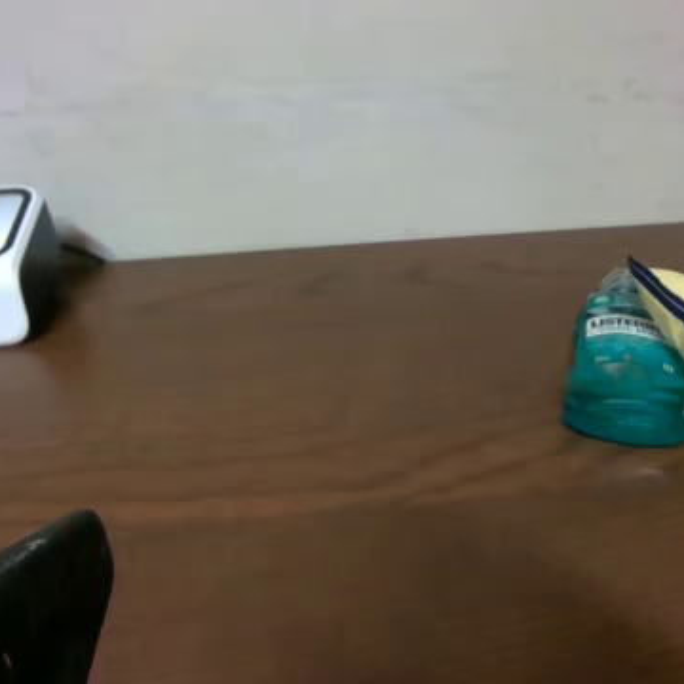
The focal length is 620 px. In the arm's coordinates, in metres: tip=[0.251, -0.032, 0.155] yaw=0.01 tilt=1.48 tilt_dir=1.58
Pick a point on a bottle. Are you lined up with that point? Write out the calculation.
Bottle: pixel (633, 405)
Spot straight below the gripper: below the picture
Gap right in the picture ~ 0.119 m
Gap up in the picture ~ 0.221 m
Picture right, in the arm's axes = (cos(yaw), sin(yaw)) = (cos(0.01), sin(0.01)) = (1.000, 0.010)
Picture up, in the arm's axes = (-sin(yaw), cos(yaw)) = (-0.010, 1.000)
Move = gap right * picture right + gap up * picture up = 0.119 * (1.000, 0.010) + 0.221 * (-0.010, 1.000) = (0.117, 0.222) m
New position = tip + move = (0.251, -0.032) + (0.117, 0.222) = (0.368, 0.190) m
Distance to move = sqrt(0.117**2 + 0.222**2) = 0.251 m
Lined up (within 0.02 m)? 0.251 >= 0.02, so no
